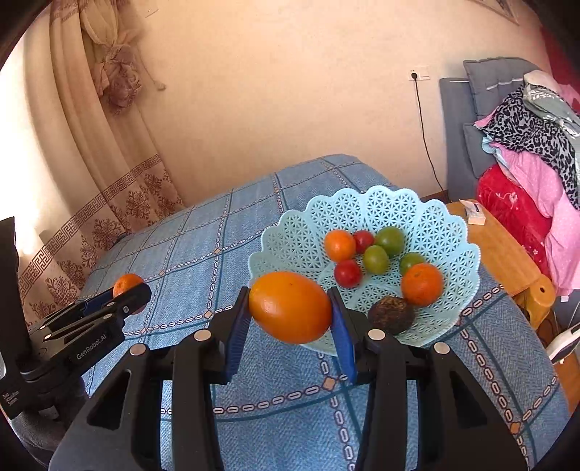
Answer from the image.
Input: Report the point-to-point distance between point (153, 403) and point (384, 174). In mm, please. Leave out the unit.
Output: 1400
Input: Quick one: depth of point (322, 129) in mm? Leave out the unit.
Output: 1057
Input: What's the front-to-back distance from point (121, 334) to point (384, 174), relative to the camera in mm? Leave out the unit.
Output: 1115
Input: Please identify which of point (250, 270) and point (153, 403) is nearest the camera.
Output: point (153, 403)
Input: Which object lies further away from the lens, point (473, 184) or point (428, 174)?
Output: point (428, 174)
